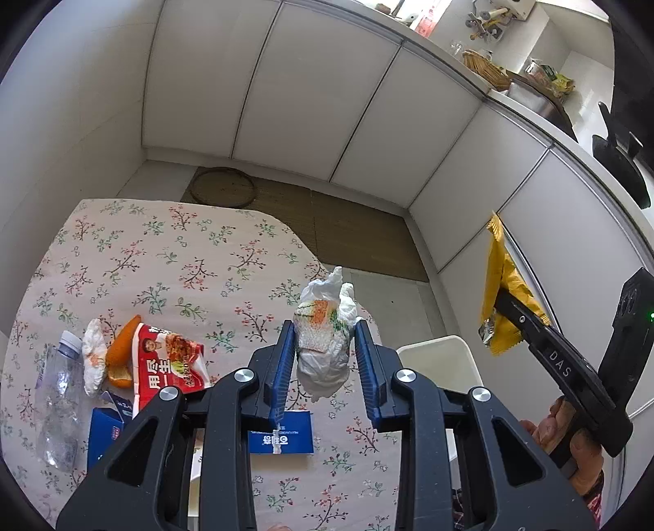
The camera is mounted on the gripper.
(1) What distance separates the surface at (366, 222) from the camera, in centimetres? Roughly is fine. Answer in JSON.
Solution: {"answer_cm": 106}
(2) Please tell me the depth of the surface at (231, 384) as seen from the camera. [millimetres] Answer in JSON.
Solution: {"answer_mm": 69}
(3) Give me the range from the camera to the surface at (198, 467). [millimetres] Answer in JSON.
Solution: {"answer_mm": 146}
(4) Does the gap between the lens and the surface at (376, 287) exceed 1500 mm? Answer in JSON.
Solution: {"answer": false}
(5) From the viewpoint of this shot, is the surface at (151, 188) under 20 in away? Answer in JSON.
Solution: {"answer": false}
